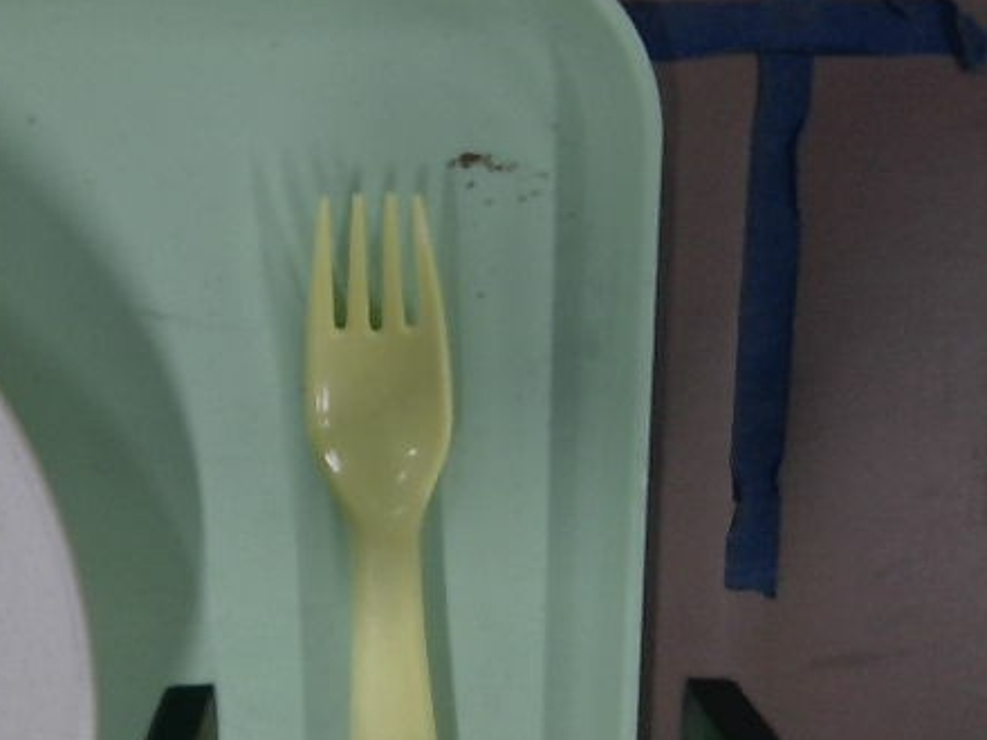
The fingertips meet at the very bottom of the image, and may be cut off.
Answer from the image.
<question>how far away is the slim pale-yellow plastic fork at 382,489 from the camera in this shot
Reply in plain English.</question>
<answer>The camera sees the slim pale-yellow plastic fork at 382,489 at a depth of 18.5 centimetres.</answer>
<question>Relative to my fingertips, how far to the side is the slim pale-yellow plastic fork at 382,489? Reply in plain English.</question>
<answer>The lateral move that lines the hand up with the slim pale-yellow plastic fork at 382,489 is 1.0 centimetres to the left.</answer>
<question>How far is the slim pale-yellow plastic fork at 382,489 displaced vertically from the end effector's aim, in the end effector frame? Reply in plain English.</question>
<answer>In the wrist camera image, the vertical offset of the slim pale-yellow plastic fork at 382,489 from the gripper's pointing line is 3.1 centimetres up.</answer>
